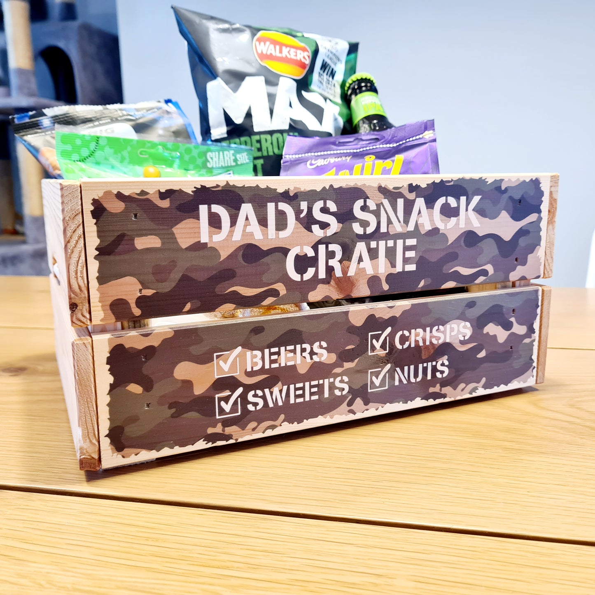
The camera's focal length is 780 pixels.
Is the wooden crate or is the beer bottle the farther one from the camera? The beer bottle
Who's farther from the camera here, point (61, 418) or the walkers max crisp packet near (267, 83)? The walkers max crisp packet near (267, 83)
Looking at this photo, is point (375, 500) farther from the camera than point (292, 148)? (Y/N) N
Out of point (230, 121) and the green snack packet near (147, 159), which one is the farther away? Point (230, 121)
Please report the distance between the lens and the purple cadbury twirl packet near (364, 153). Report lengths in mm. 616 millimeters
